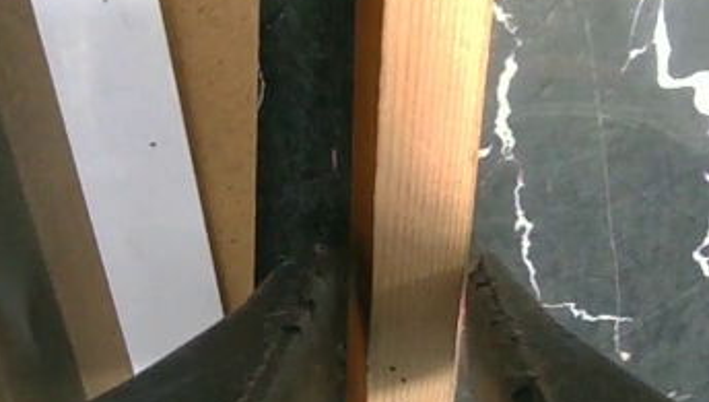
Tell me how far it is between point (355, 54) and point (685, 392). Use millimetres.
It comes to 109 mm.

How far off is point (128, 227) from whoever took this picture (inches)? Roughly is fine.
It's about 5 in away.

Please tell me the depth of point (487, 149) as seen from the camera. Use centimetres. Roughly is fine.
Estimated at 15 cm.

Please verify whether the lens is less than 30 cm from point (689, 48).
yep

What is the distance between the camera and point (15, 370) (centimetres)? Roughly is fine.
15 cm or so.

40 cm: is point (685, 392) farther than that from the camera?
nope

